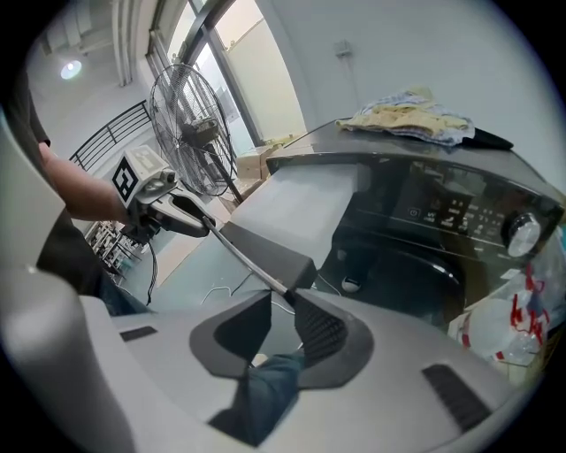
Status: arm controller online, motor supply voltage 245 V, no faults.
Less than 220 centimeters between the lens and the spot at (216,261)?

Yes.

Using depth, how far is the thin bar near (240,257) from the spot at (216,261), in cm? Answer in a sentence.

As the crow flies, the thin bar near (240,257) to the spot at (216,261) is 142.2 centimeters.

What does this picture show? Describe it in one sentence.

A fisheye view from a gripper shows a dark appliance with a knob and an open drawer, cloth lying on top, a large fan behind, and a person's arm with another gripper device at the left.

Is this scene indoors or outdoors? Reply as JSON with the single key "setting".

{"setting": "indoors"}

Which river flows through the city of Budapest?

The Danube flows through Budapest.

Which of the spot at (393,222) or the spot at (170,305) is the shorter distance from the camera? Answer in a sentence.

Comparing the spot at (393,222) and the spot at (170,305), the smaller distance from the camera belongs to the spot at (393,222).

Can you tell how far the thin bar near (240,257) is from the camera, in cm? Answer in a sentence.

Seen from the camera, the thin bar near (240,257) lies at a depth of 13.4 centimeters.

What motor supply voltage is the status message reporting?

It reports 245 V.

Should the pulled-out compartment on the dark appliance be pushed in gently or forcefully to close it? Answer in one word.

Gently

